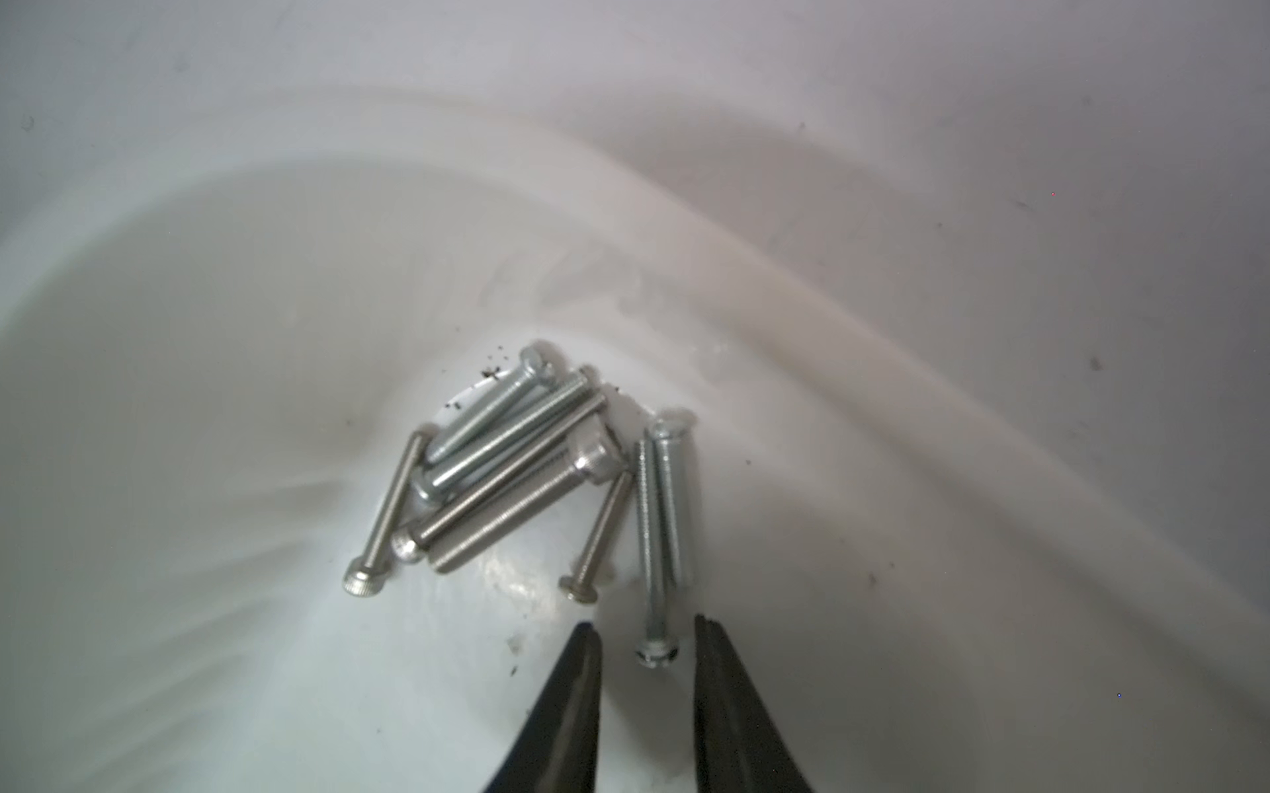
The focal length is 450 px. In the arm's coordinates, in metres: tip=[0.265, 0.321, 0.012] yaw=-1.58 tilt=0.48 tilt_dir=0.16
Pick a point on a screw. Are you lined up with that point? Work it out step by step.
Screw: at (592, 460)
Going straight down, the gripper lands at: (639, 642)
Gap right in the picture ≈ -0.009 m
Gap up in the picture ≈ 0.037 m
Picture right, in the arm's axes = (cos(yaw), sin(yaw)) = (cos(-1.58), sin(-1.58)) = (-0.009, -1.000)
Picture up, in the arm's axes = (-sin(yaw), cos(yaw)) = (1.000, -0.009)
Move = gap right × picture right + gap up × picture up = -0.009 × (-0.009, -1.000) + 0.037 × (1.000, -0.009) = (0.037, 0.009) m
Target = tip + move = (0.265, 0.321) + (0.037, 0.009) = (0.302, 0.330) m
Distance to move = √(0.037² + 0.009²) = 0.038 m
Lined up (within 0.02 m)? 0.038 ≥ 0.02, so no
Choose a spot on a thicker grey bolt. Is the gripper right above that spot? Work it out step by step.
Thicker grey bolt: at (536, 373)
Going straight down, the gripper lands at: (639, 642)
Gap right in the picture ≈ -0.023 m
Gap up in the picture ≈ 0.055 m
Picture right, in the arm's axes = (cos(yaw), sin(yaw)) = (cos(-1.58), sin(-1.58)) = (-0.009, -1.000)
Picture up, in the arm's axes = (-sin(yaw), cos(yaw)) = (1.000, -0.009)
Move = gap right × picture right + gap up × picture up = -0.023 × (-0.009, -1.000) + 0.055 × (1.000, -0.009) = (0.055, 0.023) m
Target = tip + move = (0.265, 0.321) + (0.055, 0.023) = (0.320, 0.344) m
Distance to move = √(0.055² + 0.023²) = 0.060 m
Lined up (within 0.02 m)? 0.060 ≥ 0.02, so no
